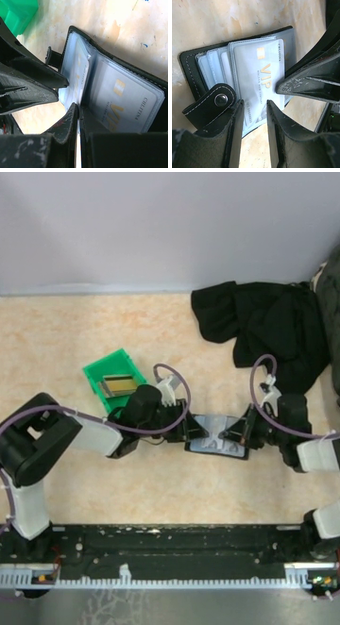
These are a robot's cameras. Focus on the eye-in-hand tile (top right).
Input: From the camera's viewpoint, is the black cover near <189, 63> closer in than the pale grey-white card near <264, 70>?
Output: yes
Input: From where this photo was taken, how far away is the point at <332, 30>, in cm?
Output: about 17.3 centimeters
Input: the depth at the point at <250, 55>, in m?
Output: about 0.145 meters
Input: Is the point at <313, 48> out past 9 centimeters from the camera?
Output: yes
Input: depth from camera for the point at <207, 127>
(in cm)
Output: about 8.1 centimeters
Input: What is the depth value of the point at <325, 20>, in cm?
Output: about 38.3 centimeters
